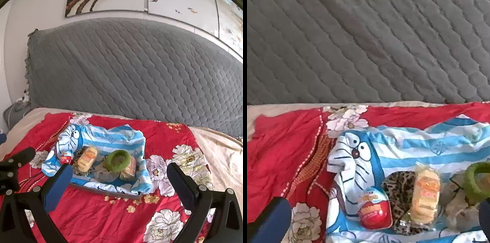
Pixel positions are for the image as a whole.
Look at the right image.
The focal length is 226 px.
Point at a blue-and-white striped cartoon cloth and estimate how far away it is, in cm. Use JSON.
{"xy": [427, 146], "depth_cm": 42.1}
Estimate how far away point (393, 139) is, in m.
0.424
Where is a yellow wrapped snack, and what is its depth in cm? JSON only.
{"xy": [425, 199], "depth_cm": 30.2}
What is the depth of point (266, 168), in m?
0.385
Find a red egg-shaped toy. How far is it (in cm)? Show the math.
Location: (375, 212)
Edges: (357, 211), (390, 206)
Span in the image = √((390 - 357)² + (211 - 206)²) = 33 px
Real span ≈ 4.7 cm
Depth = focal length · real span / span in the image = 226 · 4.7 / 33 = 32.2 cm
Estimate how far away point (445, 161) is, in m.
0.420
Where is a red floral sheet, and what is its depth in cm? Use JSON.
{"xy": [263, 168], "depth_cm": 38.3}
